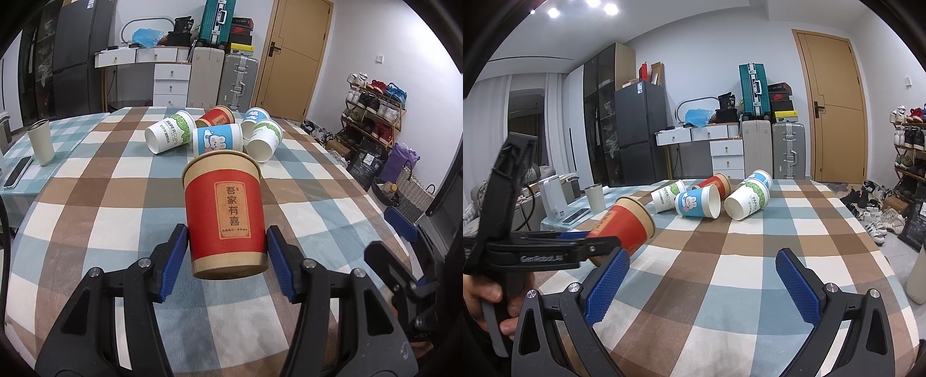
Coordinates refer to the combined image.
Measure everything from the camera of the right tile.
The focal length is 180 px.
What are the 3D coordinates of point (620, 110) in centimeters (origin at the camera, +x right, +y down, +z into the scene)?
(-112.8, -123.4, 203.8)

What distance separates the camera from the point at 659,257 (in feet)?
0.900

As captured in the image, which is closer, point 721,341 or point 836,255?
point 721,341

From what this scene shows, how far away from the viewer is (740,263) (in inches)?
9.70

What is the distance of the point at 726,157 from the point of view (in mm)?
1881

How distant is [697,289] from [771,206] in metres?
0.305

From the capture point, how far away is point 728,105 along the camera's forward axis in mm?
1736

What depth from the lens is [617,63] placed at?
1891 mm

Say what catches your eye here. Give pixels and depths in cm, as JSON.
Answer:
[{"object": "checked tablecloth", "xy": [752, 261], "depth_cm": 24.6}, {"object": "cup", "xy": [625, 223], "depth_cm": 18.0}]

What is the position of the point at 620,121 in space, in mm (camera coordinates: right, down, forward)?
(-1135, -1094, 2096)

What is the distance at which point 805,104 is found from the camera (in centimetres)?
192.1

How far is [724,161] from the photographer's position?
6.251 feet

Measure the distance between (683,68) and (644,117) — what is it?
3.416 feet

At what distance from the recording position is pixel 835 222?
30.8cm

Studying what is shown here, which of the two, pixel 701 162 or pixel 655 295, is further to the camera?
pixel 701 162

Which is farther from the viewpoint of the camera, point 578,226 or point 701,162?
point 701,162

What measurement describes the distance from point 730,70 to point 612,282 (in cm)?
268.9

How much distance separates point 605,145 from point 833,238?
3.059 meters
